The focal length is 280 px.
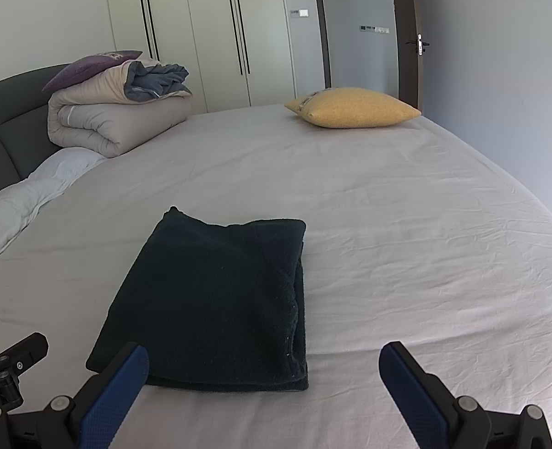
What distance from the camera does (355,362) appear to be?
23.9cm

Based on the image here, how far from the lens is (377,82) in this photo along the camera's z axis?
3264 mm

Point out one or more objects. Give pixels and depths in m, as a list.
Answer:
- dark green garment (216, 302): 0.274 m

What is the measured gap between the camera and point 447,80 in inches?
64.34

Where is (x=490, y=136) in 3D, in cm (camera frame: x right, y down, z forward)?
(137.6, -62.0, 137.8)

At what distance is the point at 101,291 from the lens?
365 millimetres

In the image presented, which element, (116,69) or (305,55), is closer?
(116,69)

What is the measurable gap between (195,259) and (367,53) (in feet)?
12.472

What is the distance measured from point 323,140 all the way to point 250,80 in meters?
1.686

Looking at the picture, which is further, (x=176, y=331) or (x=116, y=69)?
(x=116, y=69)

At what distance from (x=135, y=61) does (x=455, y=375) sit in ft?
4.714

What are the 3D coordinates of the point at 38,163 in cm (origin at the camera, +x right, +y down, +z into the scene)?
(-121.7, -37.4, 106.3)

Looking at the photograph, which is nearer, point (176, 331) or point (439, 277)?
point (176, 331)

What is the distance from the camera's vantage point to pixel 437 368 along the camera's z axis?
0.214 m

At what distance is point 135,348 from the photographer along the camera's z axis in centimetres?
9.3

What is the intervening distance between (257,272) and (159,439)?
0.663ft

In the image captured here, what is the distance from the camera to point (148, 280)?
0.308 meters

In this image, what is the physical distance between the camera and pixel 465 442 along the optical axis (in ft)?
0.146
